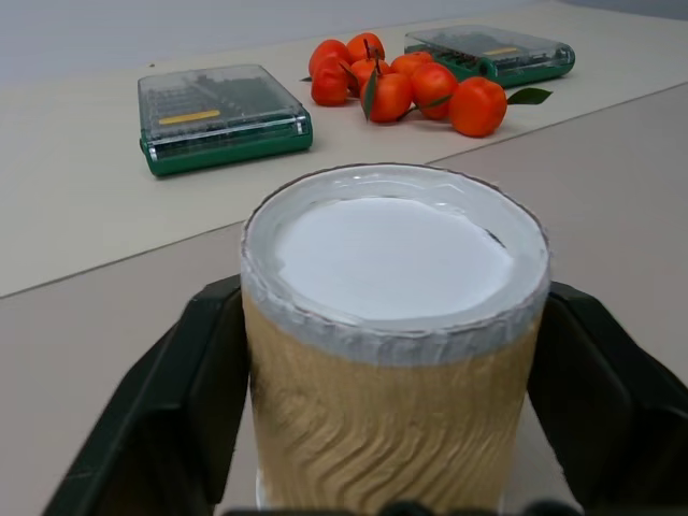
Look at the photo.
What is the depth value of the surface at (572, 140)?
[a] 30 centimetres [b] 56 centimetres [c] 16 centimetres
[a] 30 centimetres
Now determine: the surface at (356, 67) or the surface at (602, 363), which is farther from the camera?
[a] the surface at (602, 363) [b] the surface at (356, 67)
[b] the surface at (356, 67)
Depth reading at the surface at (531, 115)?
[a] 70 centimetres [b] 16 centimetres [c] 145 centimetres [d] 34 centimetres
[d] 34 centimetres
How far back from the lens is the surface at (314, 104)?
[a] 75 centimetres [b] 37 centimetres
[b] 37 centimetres
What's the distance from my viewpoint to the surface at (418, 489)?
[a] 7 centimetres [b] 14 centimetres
[a] 7 centimetres
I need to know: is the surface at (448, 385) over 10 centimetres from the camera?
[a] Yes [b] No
[b] No
